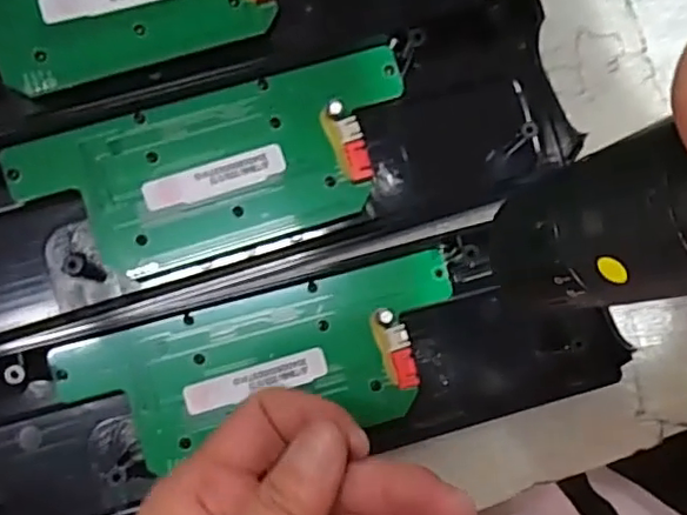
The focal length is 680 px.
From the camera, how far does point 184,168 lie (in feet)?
0.789

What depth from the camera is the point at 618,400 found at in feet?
0.834

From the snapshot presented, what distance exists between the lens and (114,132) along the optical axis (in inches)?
9.45

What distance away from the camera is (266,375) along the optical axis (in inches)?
9.14

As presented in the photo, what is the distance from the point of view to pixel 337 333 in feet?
0.779

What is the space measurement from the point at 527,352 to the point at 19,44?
207 mm

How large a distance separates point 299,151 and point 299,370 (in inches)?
3.03

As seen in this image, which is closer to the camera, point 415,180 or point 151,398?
point 151,398

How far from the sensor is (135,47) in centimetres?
24.5

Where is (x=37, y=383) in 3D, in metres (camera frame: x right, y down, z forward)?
(-0.100, 0.042, 0.224)

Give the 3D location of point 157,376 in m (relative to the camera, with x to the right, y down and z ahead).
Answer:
(-0.063, 0.041, 0.231)

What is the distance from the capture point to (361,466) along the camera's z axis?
18.1cm

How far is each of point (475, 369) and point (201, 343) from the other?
0.099m

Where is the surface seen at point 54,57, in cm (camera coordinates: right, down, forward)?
(-9.7, -6.7, 24.0)

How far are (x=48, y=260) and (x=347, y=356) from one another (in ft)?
0.355

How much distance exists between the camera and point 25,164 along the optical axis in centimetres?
23.6

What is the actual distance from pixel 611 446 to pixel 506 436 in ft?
0.139

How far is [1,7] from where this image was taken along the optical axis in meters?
0.241

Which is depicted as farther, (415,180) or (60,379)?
(415,180)

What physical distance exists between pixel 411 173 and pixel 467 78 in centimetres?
4.1
